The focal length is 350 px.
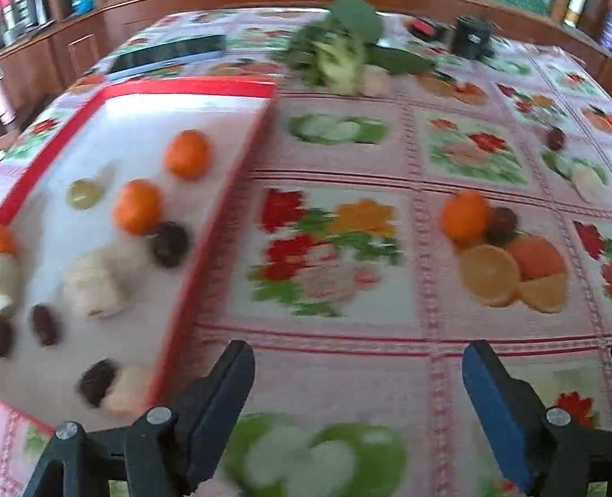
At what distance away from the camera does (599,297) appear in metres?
0.178

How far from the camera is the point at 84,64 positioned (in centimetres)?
107.3

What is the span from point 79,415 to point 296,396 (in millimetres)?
120

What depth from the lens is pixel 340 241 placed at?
210mm

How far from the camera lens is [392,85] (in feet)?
1.096

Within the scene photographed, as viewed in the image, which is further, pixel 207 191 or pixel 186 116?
pixel 186 116

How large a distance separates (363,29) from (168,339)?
397 millimetres

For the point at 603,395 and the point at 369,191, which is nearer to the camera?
the point at 603,395

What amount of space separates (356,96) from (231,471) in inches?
12.65

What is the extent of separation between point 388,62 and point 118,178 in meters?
0.312

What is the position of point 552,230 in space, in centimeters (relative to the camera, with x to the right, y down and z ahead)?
(18.4, -1.4, 21.5)

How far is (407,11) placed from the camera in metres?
0.982

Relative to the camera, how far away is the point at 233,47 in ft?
1.354

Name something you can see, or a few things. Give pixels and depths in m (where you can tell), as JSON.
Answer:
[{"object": "dark fruit", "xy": [503, 221], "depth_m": 0.199}, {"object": "red-rimmed white tray", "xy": [220, 194]}, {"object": "dark tablet", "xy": [175, 51], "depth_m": 0.393}, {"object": "green fruit", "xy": [82, 194], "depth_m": 0.218}]

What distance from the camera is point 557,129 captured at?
0.903 ft

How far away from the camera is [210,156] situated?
236mm

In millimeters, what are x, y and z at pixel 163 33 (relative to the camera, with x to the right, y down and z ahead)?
(-255, -358, 473)

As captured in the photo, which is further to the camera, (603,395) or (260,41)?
(260,41)
